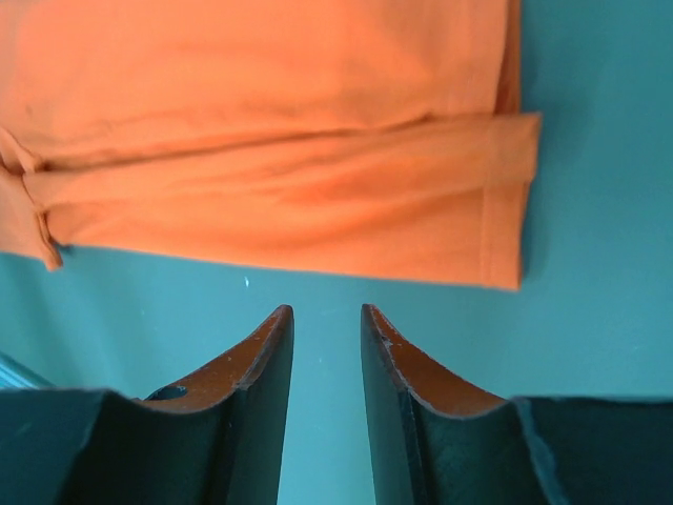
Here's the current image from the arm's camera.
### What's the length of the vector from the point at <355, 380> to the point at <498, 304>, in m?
0.120

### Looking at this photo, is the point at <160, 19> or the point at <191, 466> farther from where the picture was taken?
point at <160, 19>

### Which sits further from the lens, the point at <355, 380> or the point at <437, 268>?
point at <355, 380>

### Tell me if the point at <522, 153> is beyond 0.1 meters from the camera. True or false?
True

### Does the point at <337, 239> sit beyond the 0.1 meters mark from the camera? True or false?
True

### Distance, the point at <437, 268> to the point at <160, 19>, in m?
0.216

